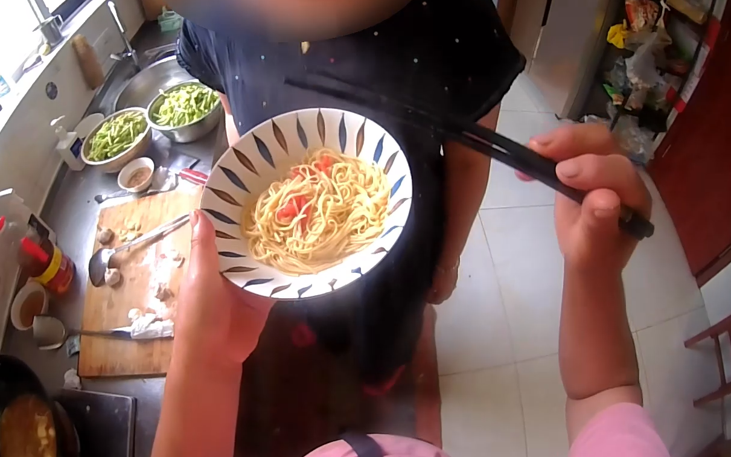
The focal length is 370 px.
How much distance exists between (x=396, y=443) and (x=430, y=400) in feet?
3.218

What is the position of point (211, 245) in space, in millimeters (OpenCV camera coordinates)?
(-118, 13, 268)

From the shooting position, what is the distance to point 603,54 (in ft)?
6.419

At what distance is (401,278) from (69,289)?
2.749 feet

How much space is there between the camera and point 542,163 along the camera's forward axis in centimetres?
18.6

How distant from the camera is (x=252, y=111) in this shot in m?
0.436

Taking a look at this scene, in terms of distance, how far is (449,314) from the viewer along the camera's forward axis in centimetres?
161.0

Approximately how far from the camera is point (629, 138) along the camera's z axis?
2.014 m

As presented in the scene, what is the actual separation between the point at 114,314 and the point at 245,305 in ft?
2.094

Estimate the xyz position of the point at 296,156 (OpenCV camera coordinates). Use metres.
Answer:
(-0.066, -0.071, 0.353)

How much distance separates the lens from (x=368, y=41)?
36.2 cm

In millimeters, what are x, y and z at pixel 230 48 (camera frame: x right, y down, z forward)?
(-158, -228, 403)

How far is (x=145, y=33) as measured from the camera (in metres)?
1.511

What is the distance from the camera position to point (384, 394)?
1275 millimetres

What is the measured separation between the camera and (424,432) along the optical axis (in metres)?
1.285
